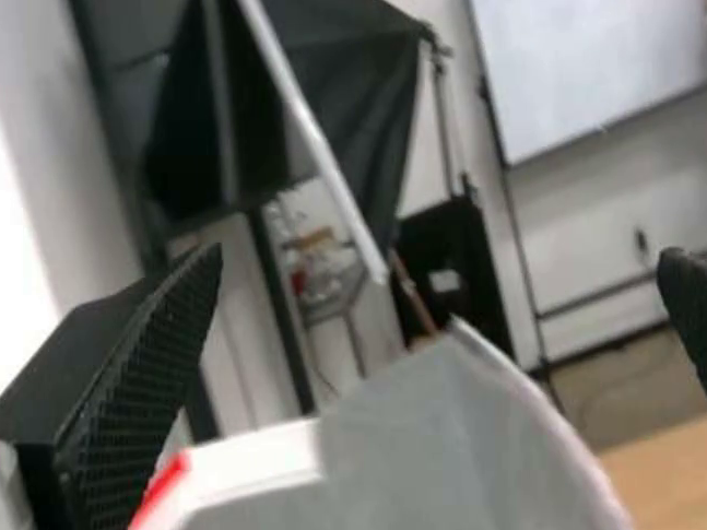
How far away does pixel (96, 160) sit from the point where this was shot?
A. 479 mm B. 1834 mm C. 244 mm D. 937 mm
D. 937 mm
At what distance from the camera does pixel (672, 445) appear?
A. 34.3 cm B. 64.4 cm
B. 64.4 cm
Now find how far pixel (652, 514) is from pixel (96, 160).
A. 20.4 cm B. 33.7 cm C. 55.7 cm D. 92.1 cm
D. 92.1 cm
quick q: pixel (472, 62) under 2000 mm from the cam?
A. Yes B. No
B. No
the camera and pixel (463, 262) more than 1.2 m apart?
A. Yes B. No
A. Yes
